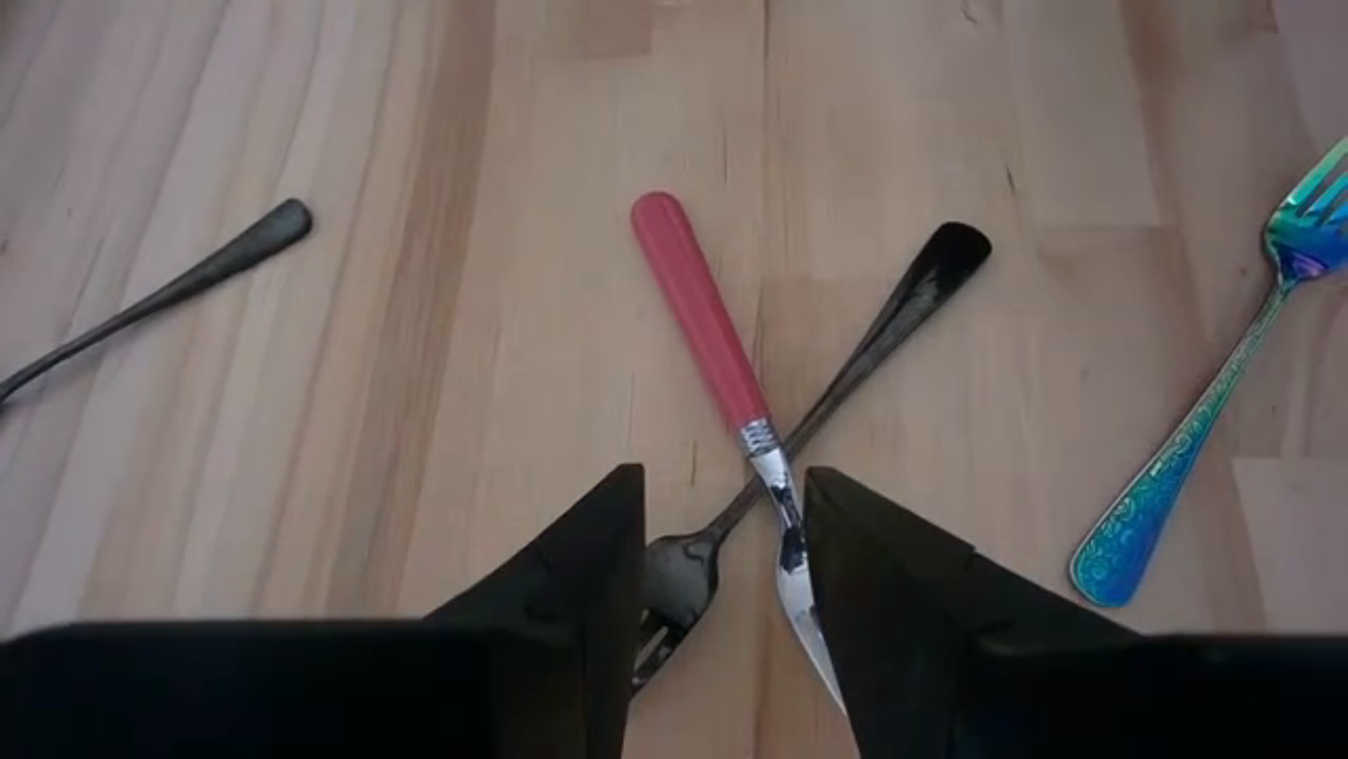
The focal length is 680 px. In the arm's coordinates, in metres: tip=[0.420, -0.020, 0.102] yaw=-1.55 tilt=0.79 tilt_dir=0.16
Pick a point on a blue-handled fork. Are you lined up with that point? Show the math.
Blue-handled fork: pixel (1302, 230)
Going straight down, the gripper lands at: (761, 594)
Gap right in the image ≈ 0.178 m
Gap up in the image ≈ 0.107 m
Image right, in the arm's axes = (cos(yaw), sin(yaw)) = (cos(-1.55), sin(-1.55)) = (0.021, -1.000)
Image up, in the arm's axes = (-sin(yaw), cos(yaw)) = (1.000, 0.021)
Move = gap right × image right + gap up × image up = 0.178 × (0.021, -1.000) + 0.107 × (1.000, 0.021) = (0.111, -0.176) m
Target = tip + move = (0.420, -0.020) + (0.111, -0.176) = (0.531, -0.196) m
Length of the move = √(0.111² + (-0.176)²) = 0.208 m
Lined up (within 0.02 m)? 0.208 ≥ 0.02, so no
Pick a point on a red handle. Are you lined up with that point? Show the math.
Red handle: pixel (662, 224)
Going straight down, the gripper lands at: (761, 594)
Gap right in the image ≈ -0.029 m
Gap up in the image ≈ 0.128 m
Image right, in the arm's axes = (cos(yaw), sin(yaw)) = (cos(-1.55), sin(-1.55)) = (0.021, -1.000)
Image up, in the arm's axes = (-sin(yaw), cos(yaw)) = (1.000, 0.021)
Move = gap right × image right + gap up × image up = -0.029 × (0.021, -1.000) + 0.128 × (1.000, 0.021) = (0.127, 0.032) m
Target = tip + move = (0.420, -0.020) + (0.127, 0.032) = (0.547, 0.012) m
Length of the move = √(0.127² + 0.032²) = 0.131 m
Lined up (within 0.02 m)? 0.131 ≥ 0.02, so no
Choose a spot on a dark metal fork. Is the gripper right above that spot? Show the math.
Dark metal fork: pixel (681, 580)
Going straight down, the gripper lands at: (761, 594)
Gap right in the image ≈ -0.023 m
Gap up in the image ≈ 0.002 m
Image right, in the arm's axes = (cos(yaw), sin(yaw)) = (cos(-1.55), sin(-1.55)) = (0.021, -1.000)
Image up, in the arm's axes = (-sin(yaw), cos(yaw)) = (1.000, 0.021)
Move = gap right × image right + gap up × image up = -0.023 × (0.021, -1.000) + 0.002 × (1.000, 0.021) = (0.002, 0.023) m
Target = tip + move = (0.420, -0.020) + (0.002, 0.023) = (0.422, 0.003) m
Length of the move = √(0.002² + 0.023²) = 0.023 m
Lined up (within 0.02 m)? 0.023 ≥ 0.02, so no
